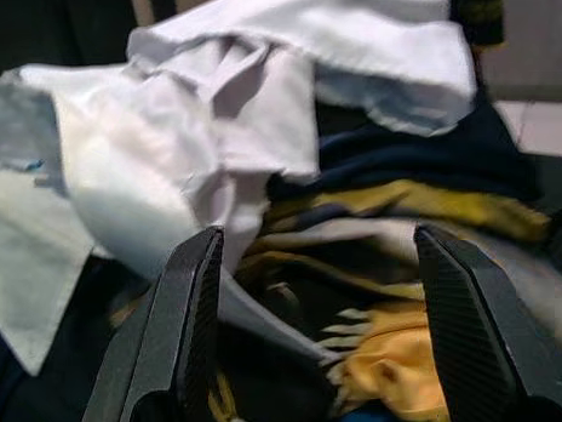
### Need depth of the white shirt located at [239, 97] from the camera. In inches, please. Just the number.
9

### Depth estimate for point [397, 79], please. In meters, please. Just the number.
0.25

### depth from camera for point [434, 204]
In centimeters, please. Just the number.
22

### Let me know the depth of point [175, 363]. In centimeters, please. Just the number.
7

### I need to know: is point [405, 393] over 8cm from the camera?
Yep.

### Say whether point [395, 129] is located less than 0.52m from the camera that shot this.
Yep.

